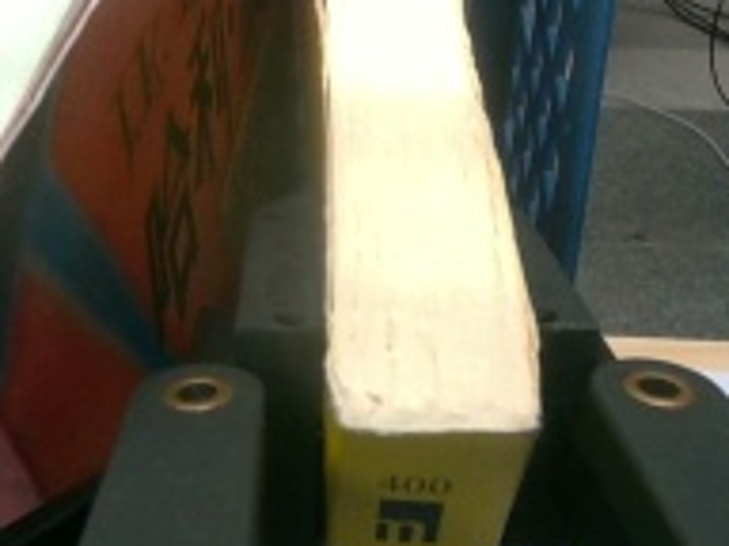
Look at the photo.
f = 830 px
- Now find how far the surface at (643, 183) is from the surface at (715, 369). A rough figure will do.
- roughly 4 ft
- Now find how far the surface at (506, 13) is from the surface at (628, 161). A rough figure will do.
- roughly 4 ft
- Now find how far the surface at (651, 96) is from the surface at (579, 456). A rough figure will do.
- roughly 5 ft
